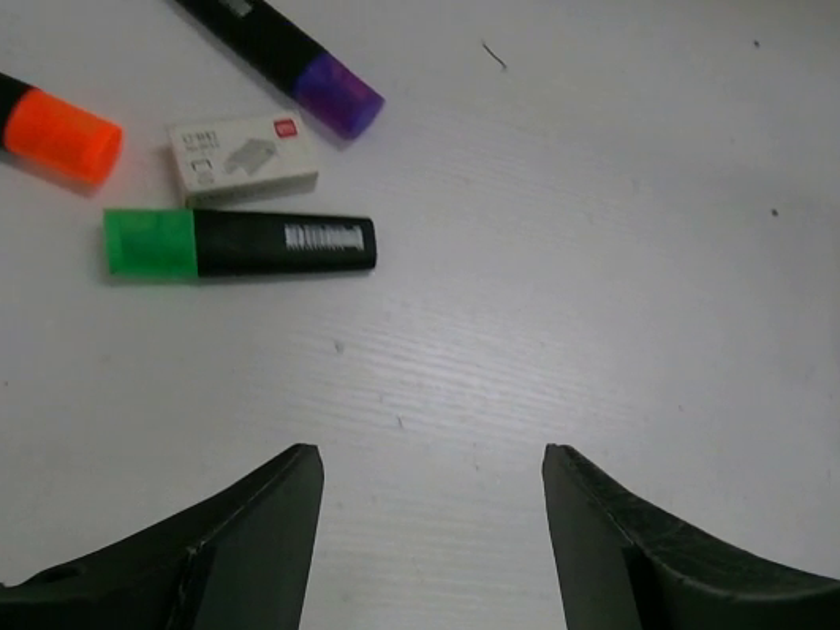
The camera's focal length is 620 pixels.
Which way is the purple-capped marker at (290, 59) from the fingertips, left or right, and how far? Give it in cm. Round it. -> Estimate: 6 cm left.
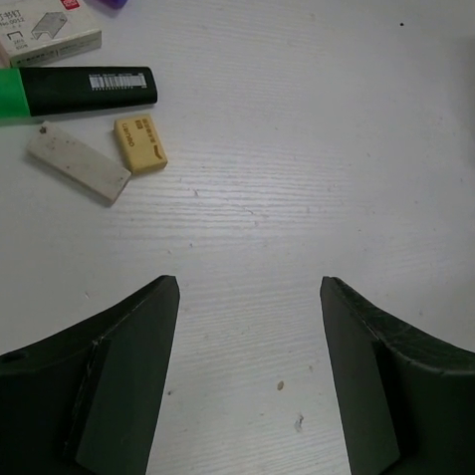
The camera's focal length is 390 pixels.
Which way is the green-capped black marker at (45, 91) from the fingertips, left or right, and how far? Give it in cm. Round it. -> Estimate: 11 cm left.
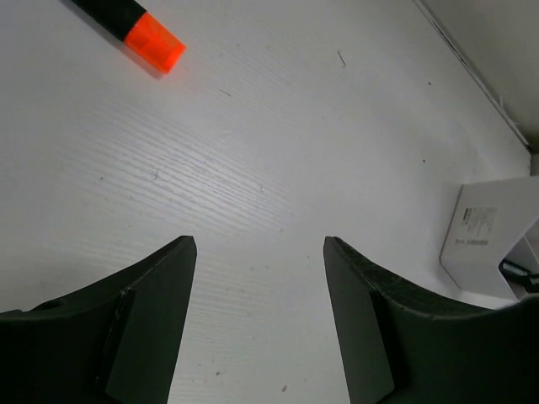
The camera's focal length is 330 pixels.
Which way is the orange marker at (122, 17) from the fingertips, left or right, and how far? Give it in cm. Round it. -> Estimate: 9 cm left.
